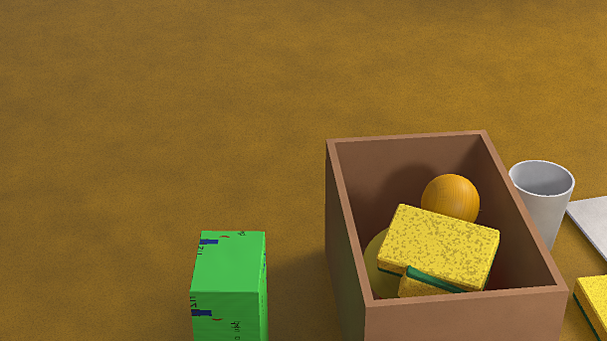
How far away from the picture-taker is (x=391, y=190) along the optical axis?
3.719 ft

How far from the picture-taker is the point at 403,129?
4.702ft

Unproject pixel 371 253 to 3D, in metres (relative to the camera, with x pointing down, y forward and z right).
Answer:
(0.096, 1.041, 0.079)

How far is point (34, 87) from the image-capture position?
1549 mm

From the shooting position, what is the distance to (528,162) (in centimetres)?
116.5

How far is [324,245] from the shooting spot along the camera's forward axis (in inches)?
46.49

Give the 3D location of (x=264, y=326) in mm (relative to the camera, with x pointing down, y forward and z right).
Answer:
(167, 961, -42)

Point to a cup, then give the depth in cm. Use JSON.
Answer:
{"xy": [543, 184], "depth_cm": 117.7}

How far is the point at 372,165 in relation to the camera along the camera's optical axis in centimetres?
110.9

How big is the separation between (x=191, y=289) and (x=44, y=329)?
0.281m

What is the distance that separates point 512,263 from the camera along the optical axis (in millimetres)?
1003

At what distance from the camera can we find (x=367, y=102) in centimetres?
150.5
